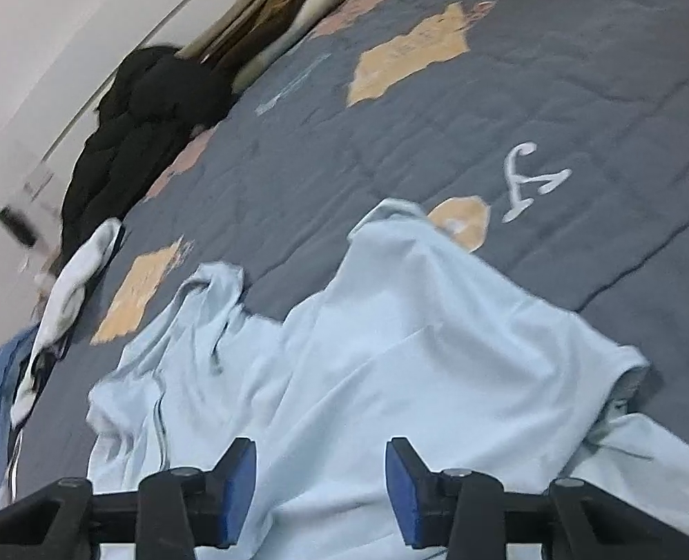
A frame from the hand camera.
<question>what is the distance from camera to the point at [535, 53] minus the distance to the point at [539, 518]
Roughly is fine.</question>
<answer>About 34 centimetres.</answer>
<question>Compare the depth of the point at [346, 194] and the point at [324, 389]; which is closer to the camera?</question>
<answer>Going with the point at [324, 389].</answer>
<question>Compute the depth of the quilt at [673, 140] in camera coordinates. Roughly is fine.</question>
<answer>I'd estimate 26 centimetres.</answer>
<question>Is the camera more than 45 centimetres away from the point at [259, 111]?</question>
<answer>Yes.</answer>
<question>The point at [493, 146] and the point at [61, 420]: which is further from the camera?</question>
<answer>That's the point at [61, 420].</answer>
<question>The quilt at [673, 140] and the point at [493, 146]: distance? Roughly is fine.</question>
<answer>The distance is about 15 centimetres.</answer>
